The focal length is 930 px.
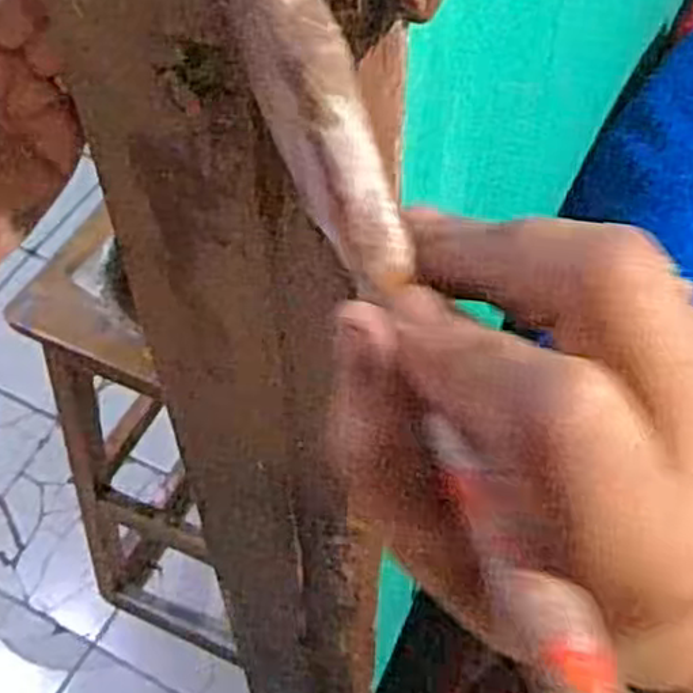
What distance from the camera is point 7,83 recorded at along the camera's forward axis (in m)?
0.342

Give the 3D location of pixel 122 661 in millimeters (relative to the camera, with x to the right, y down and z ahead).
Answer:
(-369, 517, 1535)

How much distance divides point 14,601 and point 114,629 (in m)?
0.178

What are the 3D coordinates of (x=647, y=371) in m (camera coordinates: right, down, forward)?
(0.052, 0.004, 0.165)

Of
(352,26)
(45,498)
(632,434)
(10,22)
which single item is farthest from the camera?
(45,498)

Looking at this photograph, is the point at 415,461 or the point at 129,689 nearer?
the point at 415,461

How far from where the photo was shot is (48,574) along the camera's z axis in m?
1.599

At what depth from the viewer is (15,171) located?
0.353 metres

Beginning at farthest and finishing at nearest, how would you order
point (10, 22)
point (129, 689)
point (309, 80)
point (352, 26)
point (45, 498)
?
1. point (45, 498)
2. point (129, 689)
3. point (10, 22)
4. point (352, 26)
5. point (309, 80)

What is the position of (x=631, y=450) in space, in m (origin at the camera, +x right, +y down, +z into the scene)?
(0.048, 0.017, 0.161)

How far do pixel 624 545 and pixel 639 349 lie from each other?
0.110 feet

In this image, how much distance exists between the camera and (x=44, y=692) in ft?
4.990

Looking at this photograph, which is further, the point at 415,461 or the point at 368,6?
the point at 368,6

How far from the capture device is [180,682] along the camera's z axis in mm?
1531

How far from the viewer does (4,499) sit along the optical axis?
1691 mm

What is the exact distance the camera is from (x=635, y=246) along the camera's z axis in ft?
0.552

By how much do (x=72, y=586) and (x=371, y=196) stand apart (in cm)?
153.7

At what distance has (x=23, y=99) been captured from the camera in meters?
0.350

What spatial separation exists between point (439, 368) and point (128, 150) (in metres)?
0.203

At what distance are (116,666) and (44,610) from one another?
154 millimetres

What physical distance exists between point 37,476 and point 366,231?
165.1 cm

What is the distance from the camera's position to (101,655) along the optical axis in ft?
5.062

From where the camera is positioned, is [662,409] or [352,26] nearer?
[662,409]
